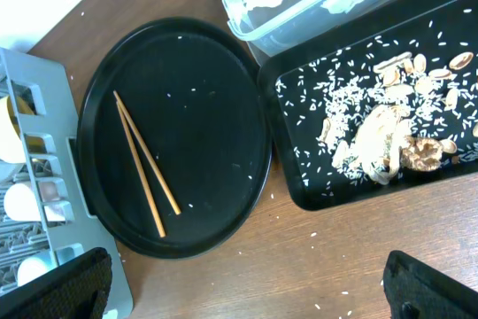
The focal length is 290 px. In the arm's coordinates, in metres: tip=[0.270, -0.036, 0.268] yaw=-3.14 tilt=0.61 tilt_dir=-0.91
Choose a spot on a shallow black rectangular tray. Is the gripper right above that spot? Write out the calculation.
Shallow black rectangular tray: at (399, 21)
Spot straight below the gripper: (336, 196)
Gap right in the image: about 0.071 m
Gap up in the image: about 0.198 m
Image right, in the arm's axes = (cos(yaw), sin(yaw)) = (cos(-3.14), sin(-3.14)) = (-1.000, -0.002)
Image up, in the arm's axes = (-sin(yaw), cos(yaw)) = (0.002, -1.000)
Move = gap right * image right + gap up * image up = 0.071 * (-1.000, -0.002) + 0.198 * (0.002, -1.000) = (-0.071, -0.198) m
Target = tip + move = (0.270, -0.036) + (-0.071, -0.198) = (0.199, -0.234) m
Distance to move = sqrt((-0.071)^2 + (-0.198)^2) = 0.210 m
Lined up (within 0.02 m)? 0.210 >= 0.02, so no
